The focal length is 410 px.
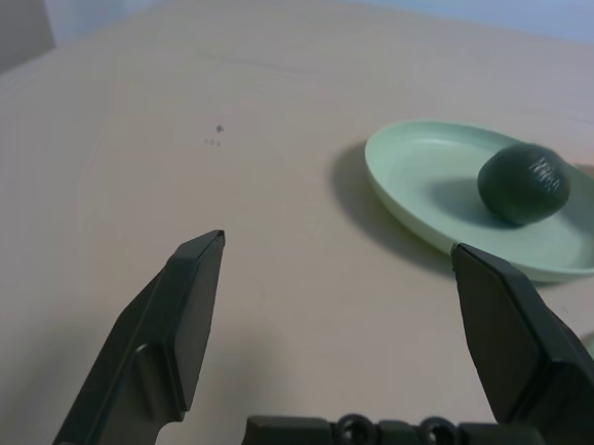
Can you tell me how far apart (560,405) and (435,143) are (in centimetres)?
27.3

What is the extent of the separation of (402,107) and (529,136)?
0.386 ft

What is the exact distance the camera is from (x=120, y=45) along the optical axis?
44.9 cm

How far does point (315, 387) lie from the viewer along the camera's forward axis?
0.158 metres

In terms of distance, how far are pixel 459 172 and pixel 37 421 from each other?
28.0 cm

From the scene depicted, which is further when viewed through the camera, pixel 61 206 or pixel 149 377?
pixel 61 206

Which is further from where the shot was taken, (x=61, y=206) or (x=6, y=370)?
(x=61, y=206)

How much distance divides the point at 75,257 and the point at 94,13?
0.569 m

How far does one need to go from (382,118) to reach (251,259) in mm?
216

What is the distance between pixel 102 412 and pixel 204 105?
0.319 m

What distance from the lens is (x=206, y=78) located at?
0.401 metres

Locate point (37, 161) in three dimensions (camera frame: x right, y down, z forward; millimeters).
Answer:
(-165, -39, 260)

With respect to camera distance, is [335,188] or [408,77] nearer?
[335,188]

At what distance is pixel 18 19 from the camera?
572mm

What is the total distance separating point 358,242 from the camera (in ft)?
0.757

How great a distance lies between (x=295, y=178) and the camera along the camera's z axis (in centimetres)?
27.6

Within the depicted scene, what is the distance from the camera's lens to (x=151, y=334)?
8.0cm

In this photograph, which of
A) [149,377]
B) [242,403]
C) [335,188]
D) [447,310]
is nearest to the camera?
[149,377]

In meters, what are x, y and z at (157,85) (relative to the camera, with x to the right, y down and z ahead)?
(-0.127, -0.125, 0.375)

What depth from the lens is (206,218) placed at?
0.764ft

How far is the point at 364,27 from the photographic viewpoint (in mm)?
610

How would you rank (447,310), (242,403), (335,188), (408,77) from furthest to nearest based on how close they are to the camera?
(408,77)
(335,188)
(447,310)
(242,403)

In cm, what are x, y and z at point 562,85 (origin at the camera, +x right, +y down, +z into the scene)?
(32.3, -16.7, 48.7)
